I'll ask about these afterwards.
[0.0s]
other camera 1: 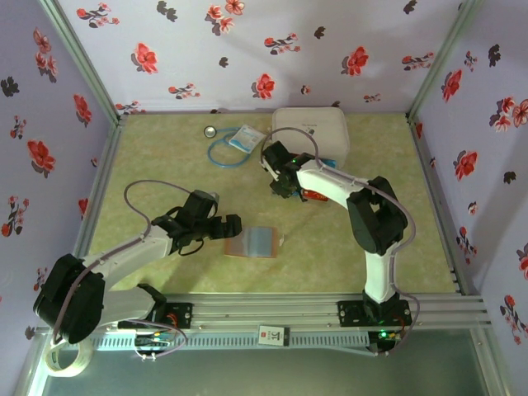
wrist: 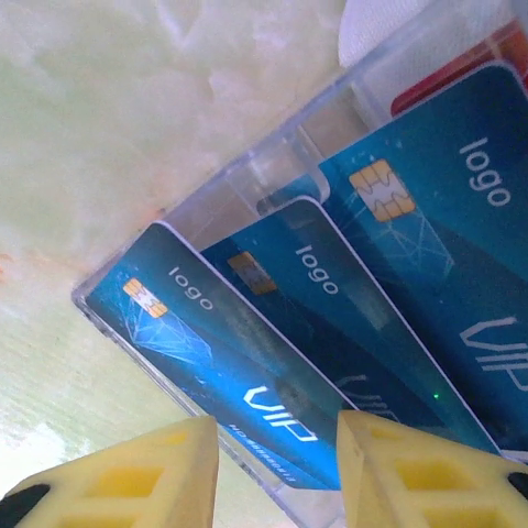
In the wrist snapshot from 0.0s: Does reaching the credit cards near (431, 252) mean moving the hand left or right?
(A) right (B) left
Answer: A
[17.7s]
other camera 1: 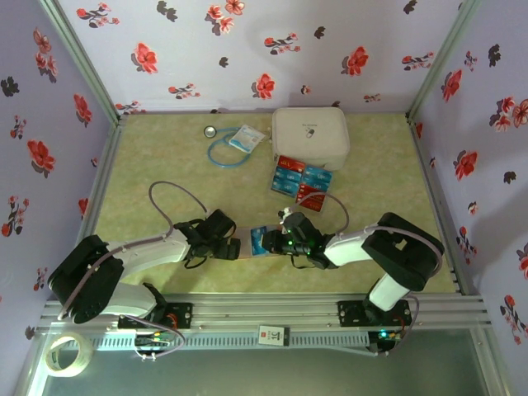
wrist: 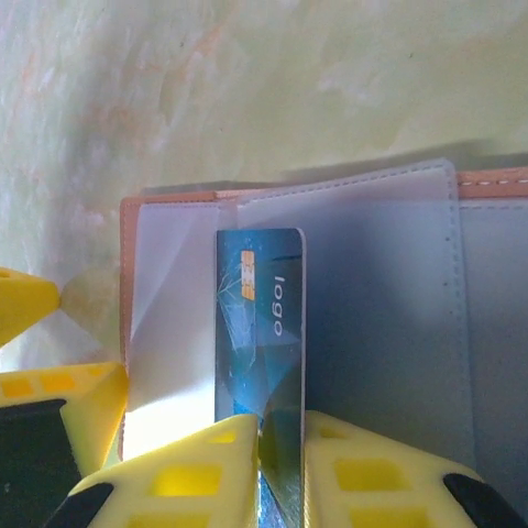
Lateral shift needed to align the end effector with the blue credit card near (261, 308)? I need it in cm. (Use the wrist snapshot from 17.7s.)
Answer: Left: 0.4 cm
